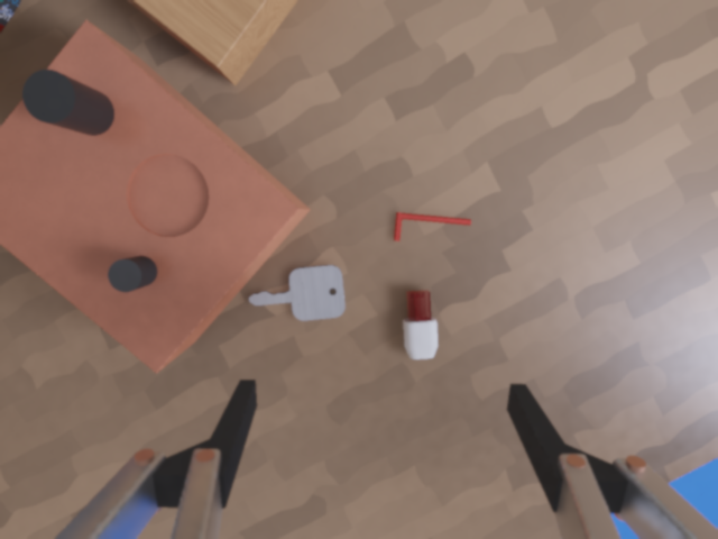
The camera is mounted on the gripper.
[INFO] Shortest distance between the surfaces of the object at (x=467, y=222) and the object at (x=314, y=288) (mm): 32
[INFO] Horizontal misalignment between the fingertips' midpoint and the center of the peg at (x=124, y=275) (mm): 106
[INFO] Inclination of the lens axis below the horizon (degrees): 84
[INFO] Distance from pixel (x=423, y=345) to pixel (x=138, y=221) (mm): 149
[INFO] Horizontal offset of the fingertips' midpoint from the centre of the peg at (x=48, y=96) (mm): 154
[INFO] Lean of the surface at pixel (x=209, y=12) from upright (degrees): 90
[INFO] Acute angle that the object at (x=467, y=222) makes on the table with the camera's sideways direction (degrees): 5
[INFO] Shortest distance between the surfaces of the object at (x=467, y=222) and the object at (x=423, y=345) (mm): 27
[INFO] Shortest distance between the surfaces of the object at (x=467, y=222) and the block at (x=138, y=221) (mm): 45
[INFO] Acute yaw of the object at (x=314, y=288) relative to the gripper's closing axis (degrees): 7
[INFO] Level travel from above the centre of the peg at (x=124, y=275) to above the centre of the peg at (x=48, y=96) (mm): 68
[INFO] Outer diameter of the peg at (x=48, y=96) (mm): 19
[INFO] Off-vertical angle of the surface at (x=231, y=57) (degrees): 1
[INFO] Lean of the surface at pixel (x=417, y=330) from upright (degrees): 89
